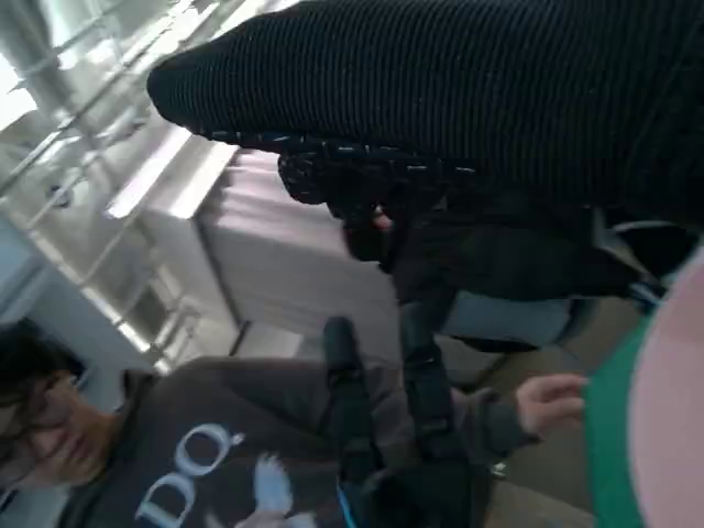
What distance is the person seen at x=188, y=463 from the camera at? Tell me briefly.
The z-distance from the camera to the person seen at x=188, y=463 is 53.7 centimetres.
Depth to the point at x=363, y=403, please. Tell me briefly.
The depth of the point at x=363, y=403 is 26.4 centimetres.
